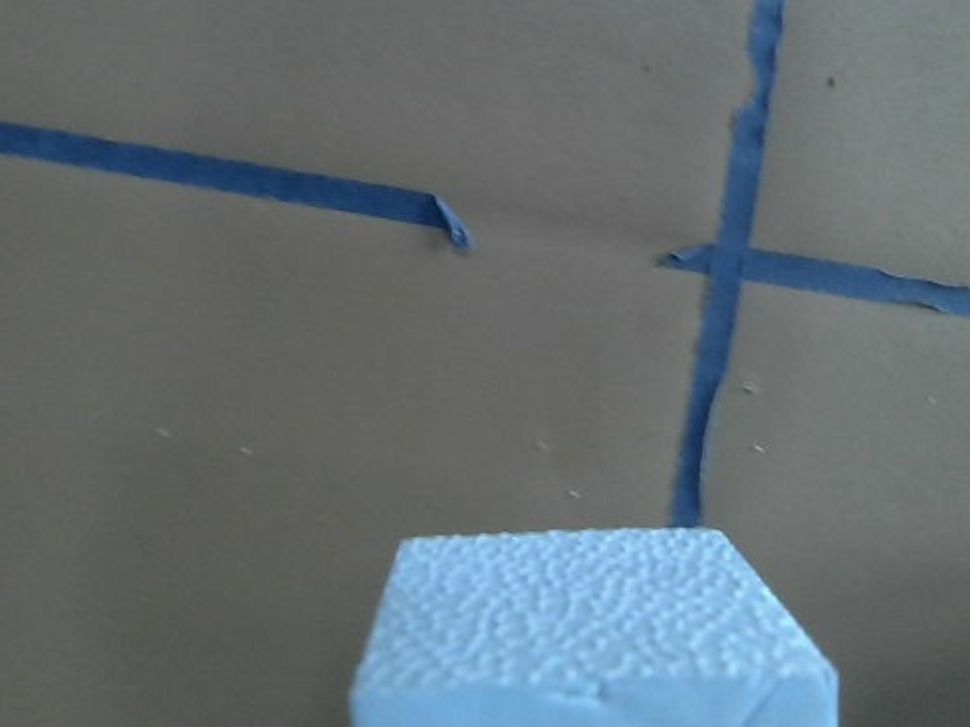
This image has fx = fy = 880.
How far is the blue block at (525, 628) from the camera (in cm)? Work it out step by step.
Real span: about 4.7 cm
Edges: (374, 628), (800, 628)
Apparent span = 800 - 374 = 426 px
Depth = focal length * real span / apparent span = 880 * 4.7 / 426 = 9.7 cm
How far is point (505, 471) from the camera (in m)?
0.266
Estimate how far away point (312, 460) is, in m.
0.267
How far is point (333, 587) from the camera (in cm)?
26.8
